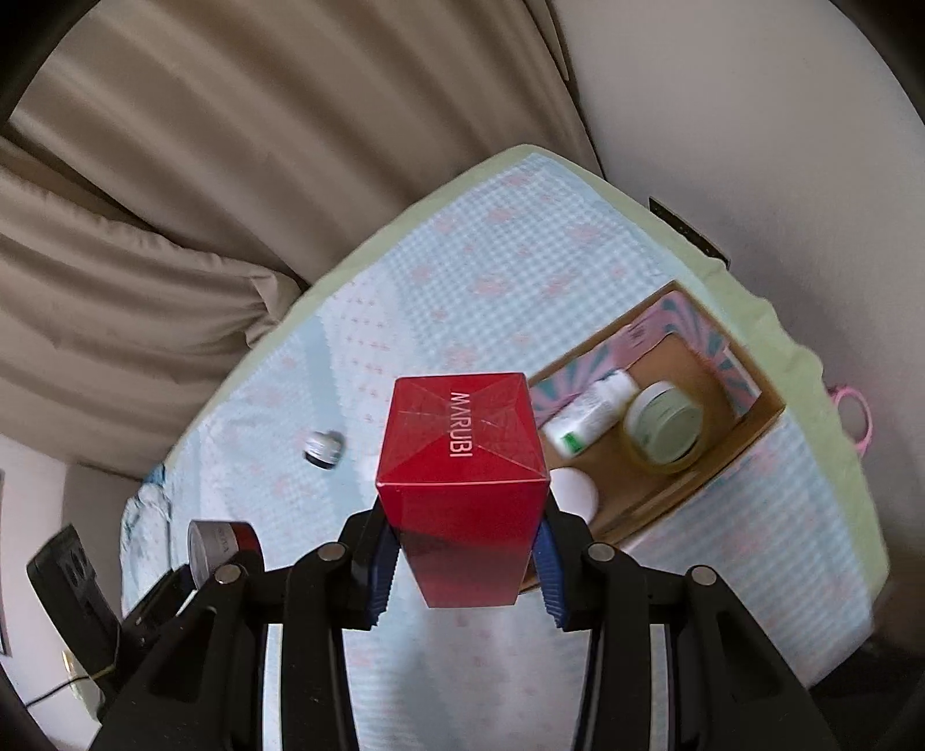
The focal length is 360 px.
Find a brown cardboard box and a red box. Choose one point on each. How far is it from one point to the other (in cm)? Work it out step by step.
Brown cardboard box: pixel (637, 496), depth ≈ 32.7 cm
Red box: pixel (461, 478), depth ≈ 8.0 cm
Offset across the image ≈ 20.2 cm
Depth offset = 32.7 − 8.0 = 24.7 cm
Straight-line distance = √(offset across the image² + depth offset²) = √(20.2² + 24.7²) = 31.9 cm
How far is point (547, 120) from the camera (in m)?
0.65
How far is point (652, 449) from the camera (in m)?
0.28
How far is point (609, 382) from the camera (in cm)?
35.5
